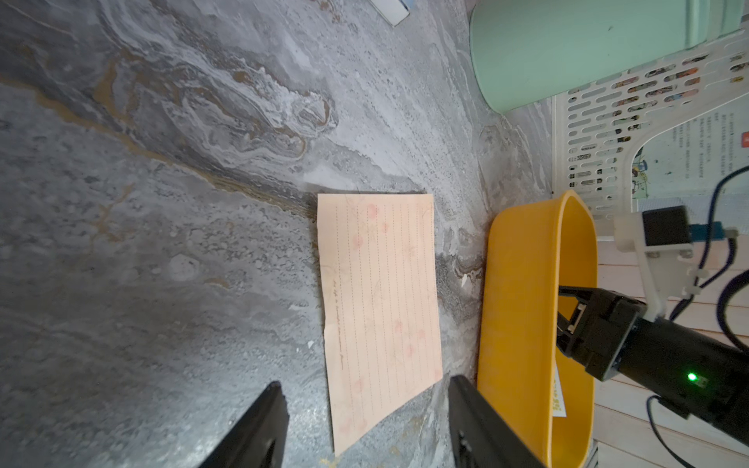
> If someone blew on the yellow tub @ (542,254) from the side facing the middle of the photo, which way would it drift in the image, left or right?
Right
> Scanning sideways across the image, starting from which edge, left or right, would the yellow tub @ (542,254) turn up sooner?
Right
